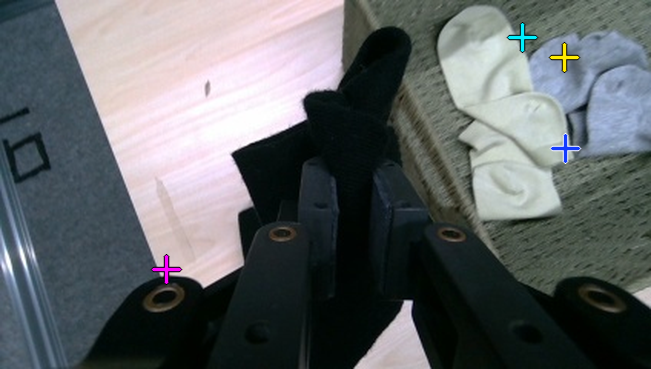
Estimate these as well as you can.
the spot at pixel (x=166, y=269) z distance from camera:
12.4 in
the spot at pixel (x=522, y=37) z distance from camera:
13.3 in
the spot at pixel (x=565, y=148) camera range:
11.9 in
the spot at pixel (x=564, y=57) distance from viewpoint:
12.6 in
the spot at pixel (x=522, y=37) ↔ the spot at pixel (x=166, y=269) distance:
16.6 in
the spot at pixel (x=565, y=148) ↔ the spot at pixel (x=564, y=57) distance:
3.6 in
